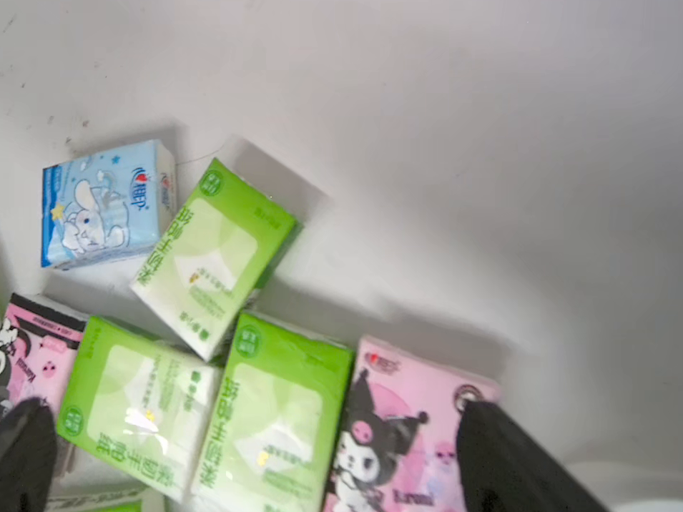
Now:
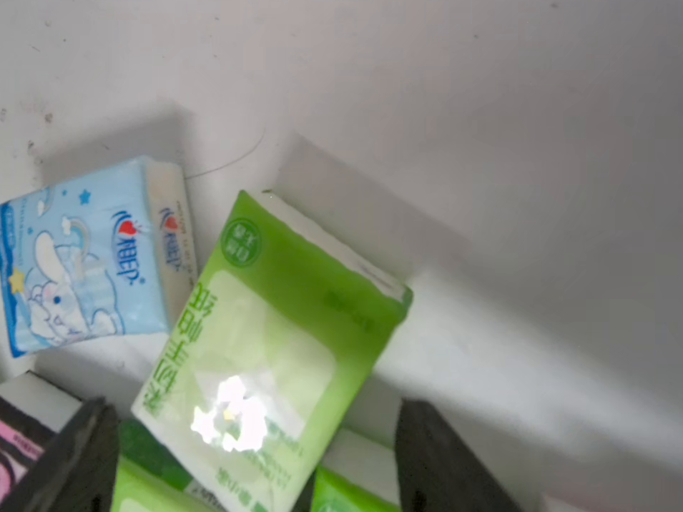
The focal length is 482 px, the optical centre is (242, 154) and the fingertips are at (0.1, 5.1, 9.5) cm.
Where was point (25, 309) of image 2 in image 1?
[60, 229]
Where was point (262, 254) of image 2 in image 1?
[223, 188]
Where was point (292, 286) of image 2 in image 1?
[238, 206]
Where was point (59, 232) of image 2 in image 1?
[94, 179]
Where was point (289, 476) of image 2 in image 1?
[224, 312]
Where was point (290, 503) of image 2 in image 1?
[222, 331]
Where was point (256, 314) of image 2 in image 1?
[216, 221]
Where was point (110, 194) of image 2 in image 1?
[133, 158]
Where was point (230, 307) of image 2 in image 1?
[201, 218]
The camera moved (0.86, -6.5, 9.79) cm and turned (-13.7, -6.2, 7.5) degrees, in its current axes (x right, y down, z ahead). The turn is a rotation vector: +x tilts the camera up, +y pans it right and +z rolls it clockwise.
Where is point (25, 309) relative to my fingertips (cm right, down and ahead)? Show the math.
Match in image 1: (60, 229)
Lens distortion: small
Without the rotation = (60, 229) rotated by (13.7, 6.2, -7.5) degrees = (123, 131)
Shift in y = 131 - 309 = -178 px
Pixels from centre = 131 - 154 = -23 px
Depth = (focal length · move down - pixels from centre · move ahead) / shift = (482 · (-6.5) - (-23) · 9.79) / (-178) = (-3133 - (-225.17)) / (-178) = -2907.83 / (-178) = 16.3 cm
Right of the camera ≈ -7.4 cm
Down from the camera ≈ 4.9 cm
From the fingertips = (right, down, depth) - fingertips = (-7.4, 4.9, 16.3) - (0.1, 5.1, 9.5) = (-7.5, -0.2, 6.8) cm
Would the fingertips close on that exact spot? no
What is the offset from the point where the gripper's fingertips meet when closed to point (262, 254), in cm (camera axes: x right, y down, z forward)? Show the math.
Match in image 1: (223, 188)
Lens distortion: small
Without the rotation = (223, 188) rotated by (13.7, 6.2, -7.5) degrees = (272, 71)
Shift in y = 71 - 254 = -183 px
Pixels from centre = 71 - 154 = -83 px
Depth = (focal length · move down - pixels from centre · move ahead) / shift = (482 · (-6.5) - (-83) · 9.79) / (-183) = (-3133 - (-812.57)) / (-183) = -2320.43 / (-183) = 12.7 cm
Right of the camera = (x - centre x) · depth / focal length = (262 - 242) · 12.7 / 482 = 0.5 cm
Down from the camera = (y - centre y) · depth / focal length = (254 - 154) · 12.7 / 482 = 2.6 cm
From the fingertips = (right, down, depth) - fingertips = (0.5, 2.6, 12.7) - (0.1, 5.1, 9.5) = (0.4, -2.5, 3.2) cm
Would the fingertips close on that exact spot? no
